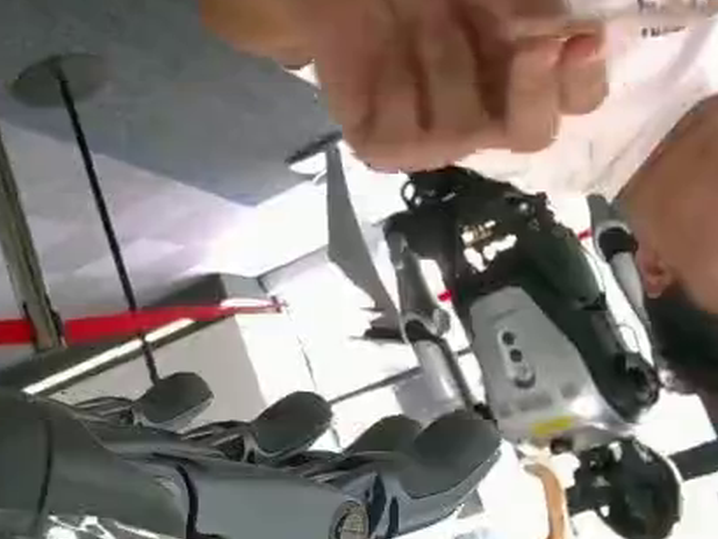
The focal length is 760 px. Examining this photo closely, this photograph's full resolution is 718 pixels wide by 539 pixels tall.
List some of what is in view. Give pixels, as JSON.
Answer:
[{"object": "card", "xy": [653, 16]}]

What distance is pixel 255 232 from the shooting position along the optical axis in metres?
5.013

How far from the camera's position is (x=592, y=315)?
5.600 feet

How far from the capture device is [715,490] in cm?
527.4

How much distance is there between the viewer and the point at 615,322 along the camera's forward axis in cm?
173.8

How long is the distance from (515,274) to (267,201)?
2.865m

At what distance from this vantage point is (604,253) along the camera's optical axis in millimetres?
1679

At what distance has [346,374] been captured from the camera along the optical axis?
20.131 feet

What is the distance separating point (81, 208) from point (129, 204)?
28.6 cm

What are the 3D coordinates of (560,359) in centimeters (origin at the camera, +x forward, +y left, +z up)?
(166.4, -42.0, -18.9)

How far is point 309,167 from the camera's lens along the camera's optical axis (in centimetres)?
414.6

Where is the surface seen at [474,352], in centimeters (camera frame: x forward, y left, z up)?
(182.9, -26.5, -19.3)

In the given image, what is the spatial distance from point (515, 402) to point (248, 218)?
10.205ft

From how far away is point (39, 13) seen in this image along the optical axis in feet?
6.234

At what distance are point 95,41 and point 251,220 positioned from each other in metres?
2.587
